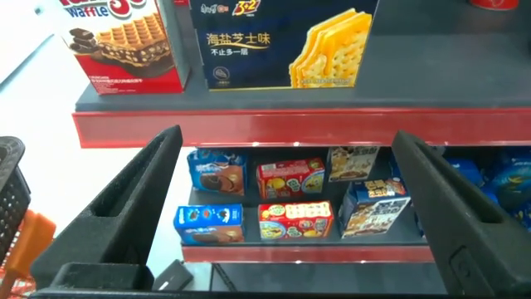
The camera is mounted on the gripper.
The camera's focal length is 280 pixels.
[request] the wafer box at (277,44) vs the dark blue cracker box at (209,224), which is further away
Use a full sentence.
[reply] As for the wafer box at (277,44) and the dark blue cracker box at (209,224), the farther away is the dark blue cracker box.
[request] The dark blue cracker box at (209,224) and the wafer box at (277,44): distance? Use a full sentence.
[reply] A string stretched from the dark blue cracker box at (209,224) to the wafer box at (277,44) would measure 361 millimetres.
